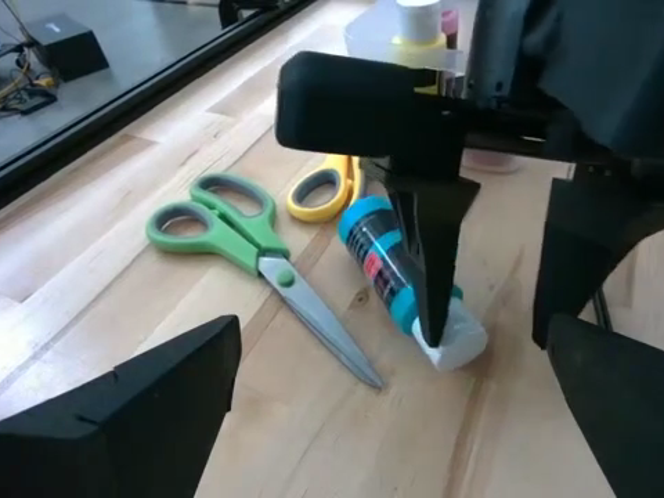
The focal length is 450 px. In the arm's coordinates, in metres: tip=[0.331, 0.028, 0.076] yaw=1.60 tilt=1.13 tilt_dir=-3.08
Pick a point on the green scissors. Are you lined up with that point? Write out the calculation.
Green scissors: at (240, 237)
Going straight down, the gripper lands at: (399, 475)
Gap right in the picture ≈ -0.088 m
Gap up in the picture ≈ 0.135 m
Picture right, in the arm's axes = (cos(yaw), sin(yaw)) = (cos(1.60), sin(1.60)) = (-0.029, 1.000)
Picture up, in the arm's axes = (-sin(yaw), cos(yaw)) = (-1.000, -0.029)
Move = gap right × picture right + gap up × picture up = -0.088 × (-0.029, 1.000) + 0.135 × (-1.000, -0.029) = (-0.132, -0.092) m
Target = tip + move = (0.331, 0.028) + (-0.132, -0.092) = (0.199, -0.064) m
Length of the move = √((-0.132)² + (-0.092)²) = 0.161 m
Lined up (within 0.02 m)? 0.161 ≥ 0.02, so no
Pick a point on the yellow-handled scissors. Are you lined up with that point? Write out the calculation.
Yellow-handled scissors: at (339, 173)
Going straight down, the gripper lands at: (399, 475)
Gap right in the picture ≈ -0.029 m
Gap up in the picture ≈ 0.190 m
Picture right, in the arm's axes = (cos(yaw), sin(yaw)) = (cos(1.60), sin(1.60)) = (-0.029, 1.000)
Picture up, in the arm's axes = (-sin(yaw), cos(yaw)) = (-1.000, -0.029)
Move = gap right × picture right + gap up × picture up = -0.029 × (-0.029, 1.000) + 0.190 × (-1.000, -0.029) = (-0.189, -0.035) m
Target = tip + move = (0.331, 0.028) + (-0.189, -0.035) = (0.142, -0.007) m
Length of the move = √((-0.189)² + (-0.035)²) = 0.192 m
Lined up (within 0.02 m)? 0.192 ≥ 0.02, so no
